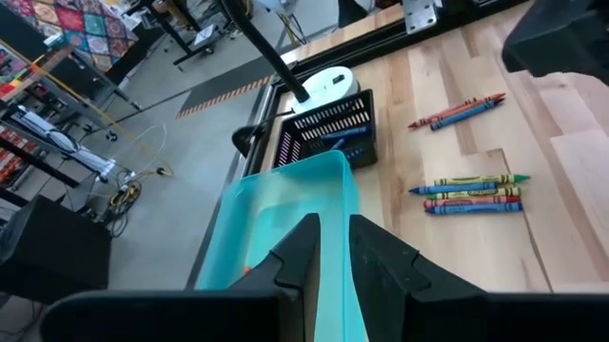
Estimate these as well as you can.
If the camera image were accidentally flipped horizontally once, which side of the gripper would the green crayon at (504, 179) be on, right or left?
left
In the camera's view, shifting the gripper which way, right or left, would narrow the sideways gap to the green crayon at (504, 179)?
right
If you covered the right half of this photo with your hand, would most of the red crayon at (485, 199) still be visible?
no
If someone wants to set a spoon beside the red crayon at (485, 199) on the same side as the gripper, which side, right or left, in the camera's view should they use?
left
